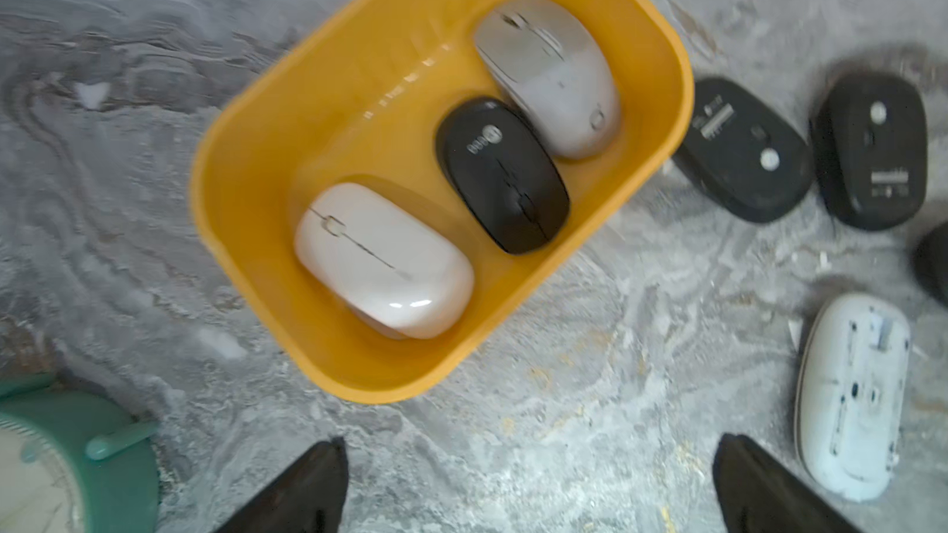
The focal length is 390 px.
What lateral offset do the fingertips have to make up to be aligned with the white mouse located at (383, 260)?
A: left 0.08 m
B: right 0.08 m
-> A
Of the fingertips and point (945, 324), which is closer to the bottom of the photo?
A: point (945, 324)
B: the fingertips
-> B
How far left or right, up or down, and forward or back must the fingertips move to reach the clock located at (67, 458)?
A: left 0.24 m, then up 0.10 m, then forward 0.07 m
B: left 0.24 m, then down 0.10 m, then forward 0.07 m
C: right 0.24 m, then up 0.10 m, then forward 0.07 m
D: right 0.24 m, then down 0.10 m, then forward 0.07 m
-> B
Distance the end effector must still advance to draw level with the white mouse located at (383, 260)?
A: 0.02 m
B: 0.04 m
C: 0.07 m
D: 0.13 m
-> D
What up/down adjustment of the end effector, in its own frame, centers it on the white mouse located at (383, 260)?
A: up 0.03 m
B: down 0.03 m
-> B
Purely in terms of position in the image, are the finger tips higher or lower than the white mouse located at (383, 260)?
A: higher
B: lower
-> B
